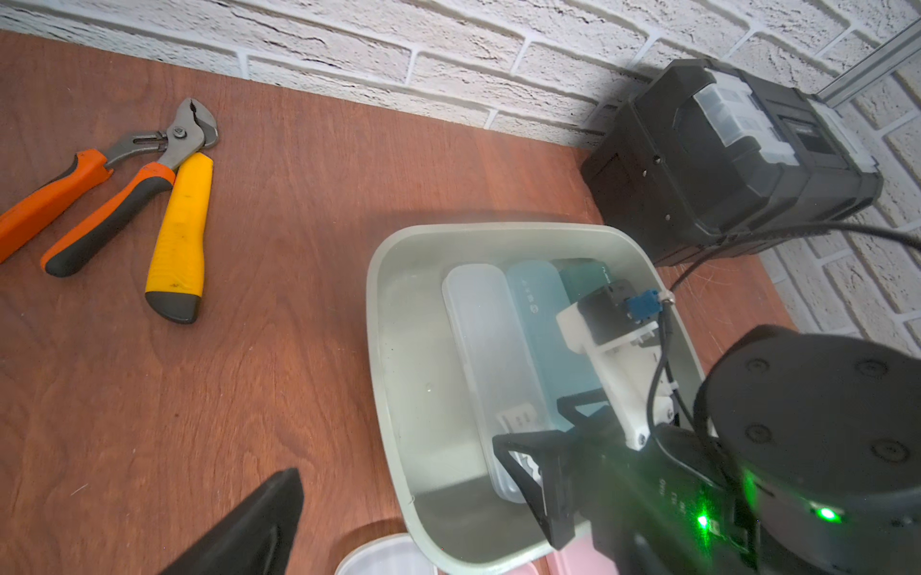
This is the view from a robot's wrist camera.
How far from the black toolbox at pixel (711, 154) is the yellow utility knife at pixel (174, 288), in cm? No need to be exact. 53 centimetres
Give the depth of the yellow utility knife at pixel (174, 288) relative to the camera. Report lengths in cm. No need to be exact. 25 centimetres
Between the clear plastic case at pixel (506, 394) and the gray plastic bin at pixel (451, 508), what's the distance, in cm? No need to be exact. 10 centimetres
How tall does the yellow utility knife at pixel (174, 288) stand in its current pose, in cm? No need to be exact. 2 centimetres
